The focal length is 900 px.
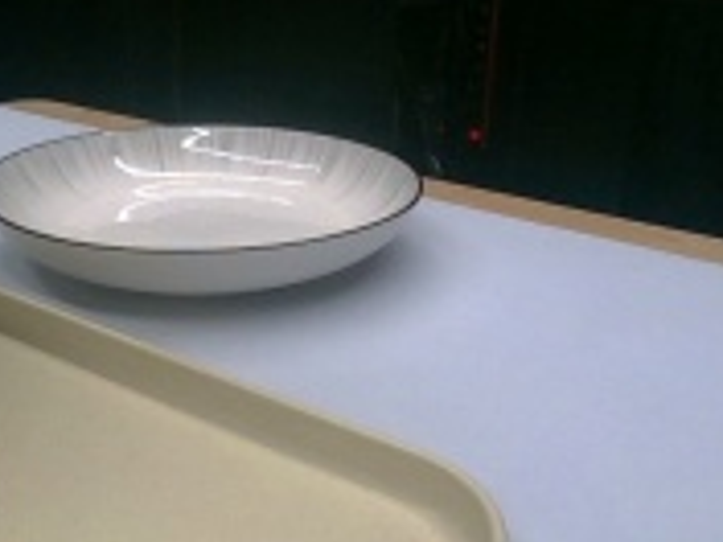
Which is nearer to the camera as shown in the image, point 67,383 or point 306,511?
point 306,511

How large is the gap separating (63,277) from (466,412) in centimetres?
16.8

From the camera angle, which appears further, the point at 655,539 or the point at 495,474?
the point at 495,474

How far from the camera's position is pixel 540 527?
0.215 m

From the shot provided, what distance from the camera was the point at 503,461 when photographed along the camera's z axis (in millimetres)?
240

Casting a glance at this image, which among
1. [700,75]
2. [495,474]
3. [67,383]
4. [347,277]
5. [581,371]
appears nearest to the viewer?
[495,474]

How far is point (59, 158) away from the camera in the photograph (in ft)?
1.330

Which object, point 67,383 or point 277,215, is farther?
point 277,215

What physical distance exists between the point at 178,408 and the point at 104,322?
0.071 meters

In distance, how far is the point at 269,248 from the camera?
0.291m

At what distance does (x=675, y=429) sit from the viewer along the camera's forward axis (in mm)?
260

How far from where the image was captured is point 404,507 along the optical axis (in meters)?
0.213

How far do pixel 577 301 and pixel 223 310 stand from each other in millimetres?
133

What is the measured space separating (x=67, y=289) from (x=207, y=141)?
0.146 meters

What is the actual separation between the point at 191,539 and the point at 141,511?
1.6 centimetres

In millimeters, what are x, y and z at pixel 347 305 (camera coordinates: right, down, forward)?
(-6, 13, 329)

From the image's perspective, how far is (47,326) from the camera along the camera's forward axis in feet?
0.905

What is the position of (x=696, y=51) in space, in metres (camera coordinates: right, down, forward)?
(0.598, -0.394, 1.635)

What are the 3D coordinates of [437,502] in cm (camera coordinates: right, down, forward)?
(1.7, 5.4, 20.9)

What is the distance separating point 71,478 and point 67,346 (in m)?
0.064

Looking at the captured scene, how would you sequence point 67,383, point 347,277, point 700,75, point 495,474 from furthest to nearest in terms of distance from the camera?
point 700,75
point 347,277
point 67,383
point 495,474

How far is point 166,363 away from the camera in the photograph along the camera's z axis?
252 mm

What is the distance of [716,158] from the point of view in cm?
168.2
